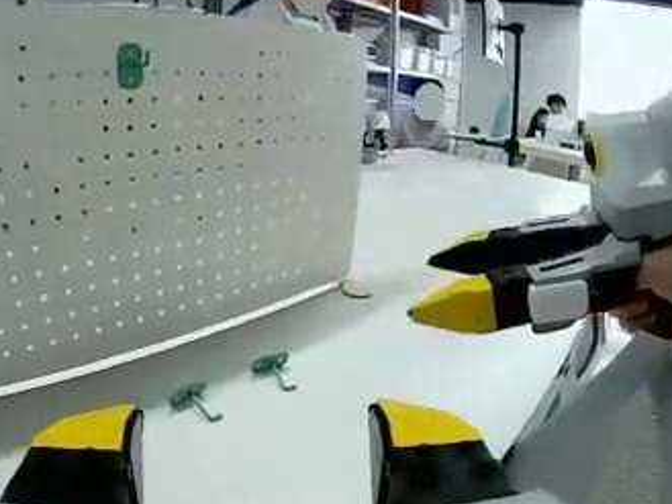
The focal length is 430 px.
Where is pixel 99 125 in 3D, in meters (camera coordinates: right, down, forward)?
(-0.207, -0.111, 0.329)

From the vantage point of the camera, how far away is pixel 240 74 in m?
0.425

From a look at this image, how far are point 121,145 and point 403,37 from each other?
4539mm

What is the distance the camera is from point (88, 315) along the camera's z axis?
0.378 metres

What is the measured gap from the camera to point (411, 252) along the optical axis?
2.724ft

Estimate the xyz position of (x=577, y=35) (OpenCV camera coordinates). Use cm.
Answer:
(338.1, -268.1, 460.1)

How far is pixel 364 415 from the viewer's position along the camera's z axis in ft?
1.328

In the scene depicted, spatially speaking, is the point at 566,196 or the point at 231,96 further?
the point at 566,196

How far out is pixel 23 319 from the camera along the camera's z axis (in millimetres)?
325

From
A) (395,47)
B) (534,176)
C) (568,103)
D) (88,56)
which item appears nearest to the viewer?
(88,56)

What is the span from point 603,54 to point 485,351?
18.937ft

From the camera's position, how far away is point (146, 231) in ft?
1.314

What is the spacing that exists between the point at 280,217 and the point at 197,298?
14.5cm

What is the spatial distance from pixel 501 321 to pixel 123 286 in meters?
0.353

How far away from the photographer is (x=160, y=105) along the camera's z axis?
36.7 cm

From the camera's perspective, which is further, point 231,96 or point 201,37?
point 231,96

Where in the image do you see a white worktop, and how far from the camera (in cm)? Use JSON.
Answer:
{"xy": [264, 494], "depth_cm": 30.2}

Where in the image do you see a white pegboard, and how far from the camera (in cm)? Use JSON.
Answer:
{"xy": [50, 198], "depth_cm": 31.5}

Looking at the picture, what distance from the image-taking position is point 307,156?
0.537m
